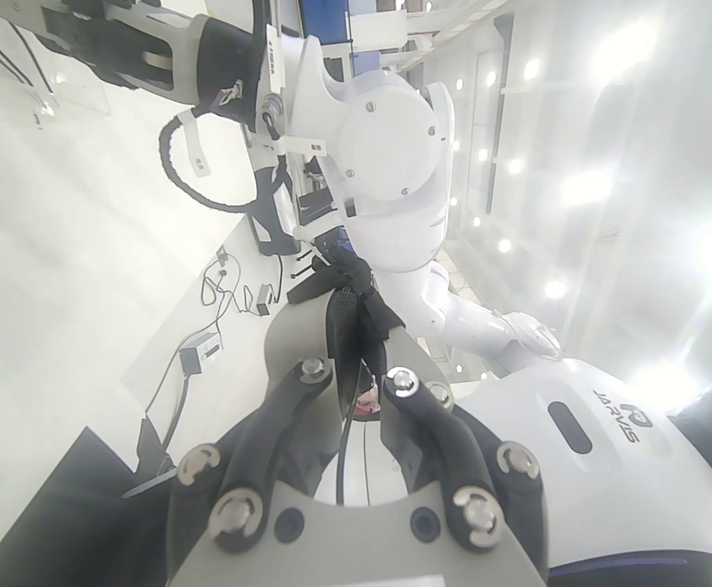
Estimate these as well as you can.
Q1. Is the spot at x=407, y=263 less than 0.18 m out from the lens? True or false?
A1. false

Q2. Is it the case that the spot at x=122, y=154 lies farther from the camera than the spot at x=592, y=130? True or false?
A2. false

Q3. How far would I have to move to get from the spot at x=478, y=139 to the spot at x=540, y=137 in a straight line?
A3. 1.35 m

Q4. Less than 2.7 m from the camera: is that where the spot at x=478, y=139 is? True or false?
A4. false

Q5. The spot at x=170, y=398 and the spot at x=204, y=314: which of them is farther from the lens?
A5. the spot at x=204, y=314

